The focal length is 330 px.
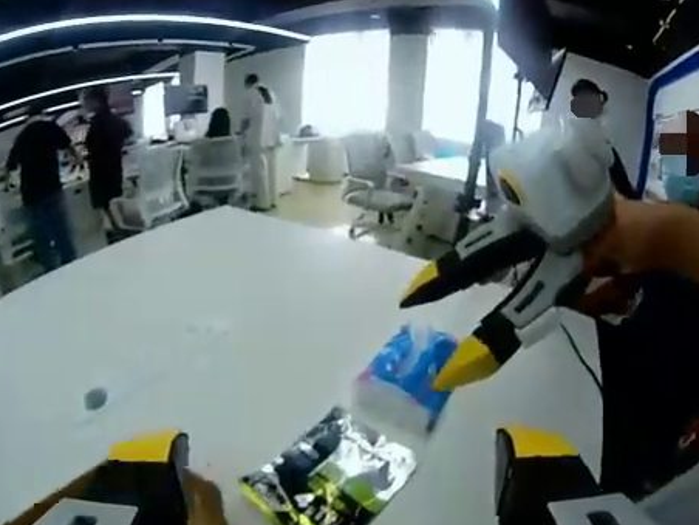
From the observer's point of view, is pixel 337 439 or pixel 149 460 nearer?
pixel 149 460

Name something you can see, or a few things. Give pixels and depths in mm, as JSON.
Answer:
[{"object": "tissue pack", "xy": [407, 374], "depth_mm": 349}]

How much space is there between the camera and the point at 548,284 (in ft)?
0.596

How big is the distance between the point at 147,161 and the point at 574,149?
258.0 centimetres

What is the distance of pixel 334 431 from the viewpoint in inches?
12.95

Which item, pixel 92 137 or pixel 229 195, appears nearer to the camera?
pixel 92 137

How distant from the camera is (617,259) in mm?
176

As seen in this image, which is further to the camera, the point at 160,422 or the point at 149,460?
the point at 160,422

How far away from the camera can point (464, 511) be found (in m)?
0.237

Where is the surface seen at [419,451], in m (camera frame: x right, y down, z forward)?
(0.079, 0.204, 0.308)

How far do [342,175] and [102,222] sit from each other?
129.30 inches

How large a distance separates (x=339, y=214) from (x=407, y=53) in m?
2.804

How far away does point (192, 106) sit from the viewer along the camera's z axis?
2979 mm

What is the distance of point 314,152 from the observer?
4557 mm

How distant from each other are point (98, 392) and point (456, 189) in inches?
82.29

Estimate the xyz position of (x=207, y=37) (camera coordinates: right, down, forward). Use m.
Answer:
(-2.347, -3.883, 4.215)

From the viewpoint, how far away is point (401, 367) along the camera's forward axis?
35.8 centimetres

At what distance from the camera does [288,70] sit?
4922mm
